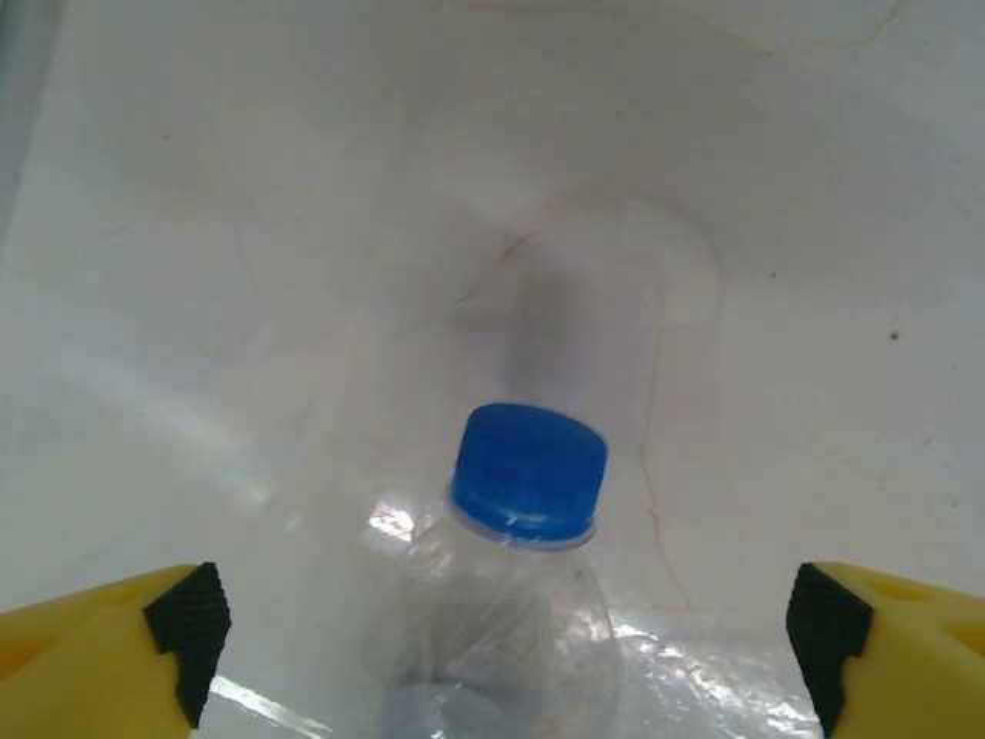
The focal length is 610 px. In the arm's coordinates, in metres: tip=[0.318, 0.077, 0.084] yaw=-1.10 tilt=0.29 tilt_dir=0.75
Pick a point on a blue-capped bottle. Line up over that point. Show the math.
Blue-capped bottle: at (530, 478)
Spot straight below the gripper: (512, 530)
Error right in the picture ≈ 0.003 m
Error up in the picture ≈ 0.011 m
Picture right, in the arm's axes = (cos(yaw), sin(yaw)) = (cos(-1.10), sin(-1.10)) = (0.454, -0.891)
Picture up, in the arm's axes = (-sin(yaw), cos(yaw)) = (0.891, 0.454)
Move = error right × picture right + error up × picture up = 0.003 × (0.454, -0.891) + 0.011 × (0.891, 0.454) = (0.011, 0.002) m
Goal = tip + move = (0.318, 0.077) + (0.011, 0.002) = (0.329, 0.079) m
Length of the move = √(0.011² + 0.002²) = 0.011 m
Lined up before the move (within 0.02 m)? 0.011 < 0.02, so yes
